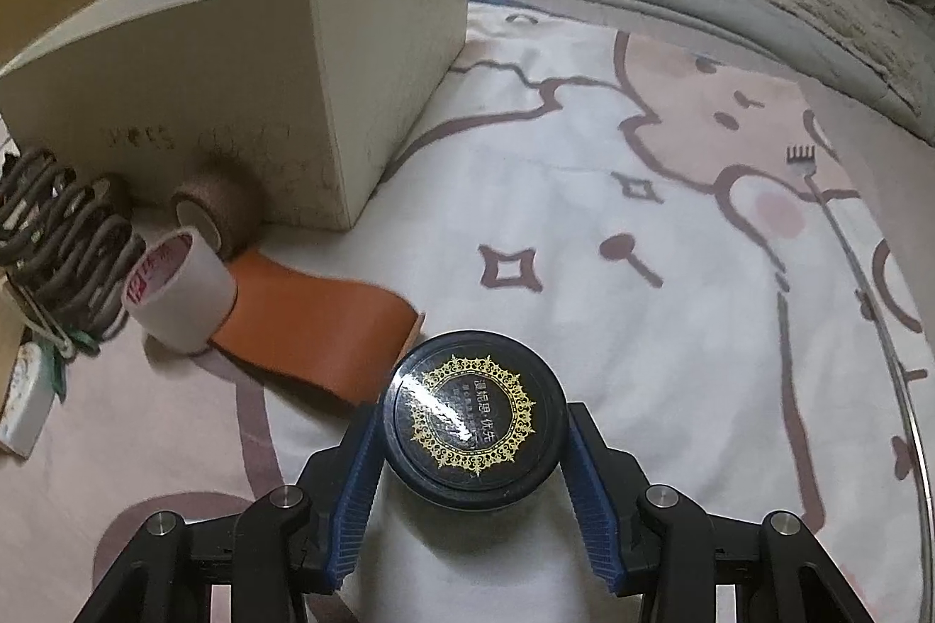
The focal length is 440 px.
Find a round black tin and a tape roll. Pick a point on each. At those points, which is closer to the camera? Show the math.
Round black tin: at (475, 414), depth ≈ 10.4 cm
Tape roll: at (179, 292), depth ≈ 12.9 cm
Compare the depths: 10.4 < 12.9
Closer to the camera: round black tin
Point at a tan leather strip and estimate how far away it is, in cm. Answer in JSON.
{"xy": [333, 334], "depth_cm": 13.9}
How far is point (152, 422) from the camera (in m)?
0.127
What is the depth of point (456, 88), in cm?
27.9
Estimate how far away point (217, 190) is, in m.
0.156
